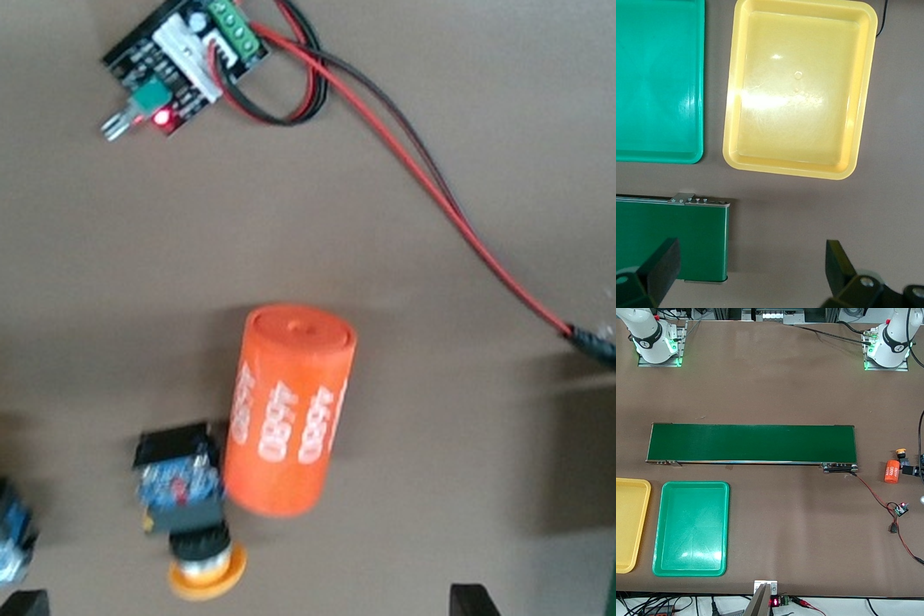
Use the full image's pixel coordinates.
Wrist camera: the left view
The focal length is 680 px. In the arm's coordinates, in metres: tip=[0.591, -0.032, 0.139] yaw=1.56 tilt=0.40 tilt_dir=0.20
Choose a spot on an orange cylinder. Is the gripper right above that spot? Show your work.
Orange cylinder: pixel (288, 410)
Going straight down, the gripper lands at: (242, 362)
Offset right in the image ≈ 0.017 m
Offset up in the image ≈ -0.016 m
Image right, in the arm's axes = (cos(yaw), sin(yaw)) = (cos(1.56), sin(1.56)) = (0.011, 1.000)
Image up, in the arm's axes = (-sin(yaw), cos(yaw)) = (-1.000, 0.011)
Move = offset right × image right + offset up × image up = 0.017 × (0.011, 1.000) + (-0.016) × (-1.000, 0.011) = (0.016, 0.017) m
Target = tip + move = (0.591, -0.032) + (0.016, 0.017) = (0.607, -0.015) m
Distance to move = √(0.016² + 0.017²) = 0.023 m
Lined up (within 0.02 m)? 0.023 ≥ 0.02, so no
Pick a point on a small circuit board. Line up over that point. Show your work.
Small circuit board: pixel (178, 58)
Going straight down, the gripper lands at: (242, 362)
Offset right in the image ≈ -0.015 m
Offset up in the image ≈ 0.113 m
Image right, in the arm's axes = (cos(yaw), sin(yaw)) = (cos(1.56), sin(1.56)) = (0.011, 1.000)
Image up, in the arm's axes = (-sin(yaw), cos(yaw)) = (-1.000, 0.011)
Move = offset right × image right + offset up × image up = -0.015 × (0.011, 1.000) + 0.113 × (-1.000, 0.011) = (-0.113, -0.014) m
Target = tip + move = (0.591, -0.032) + (-0.113, -0.014) = (0.478, -0.046) m
Distance to move = √((-0.113)² + (-0.014)²) = 0.114 m
Lined up already (within 0.02 m)? 0.114 ≥ 0.02, so no
